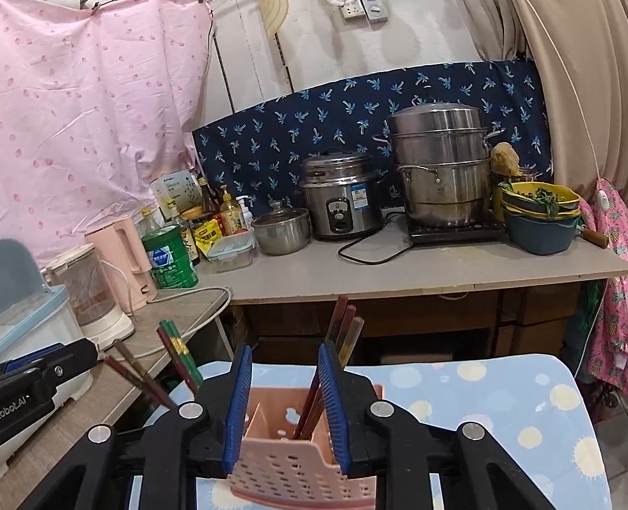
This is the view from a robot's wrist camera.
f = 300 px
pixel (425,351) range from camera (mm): 1056
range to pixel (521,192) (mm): 725
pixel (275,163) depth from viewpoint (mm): 1199
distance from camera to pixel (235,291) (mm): 761
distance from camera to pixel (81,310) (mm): 545
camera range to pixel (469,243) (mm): 756
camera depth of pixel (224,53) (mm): 1120
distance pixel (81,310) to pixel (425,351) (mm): 1108
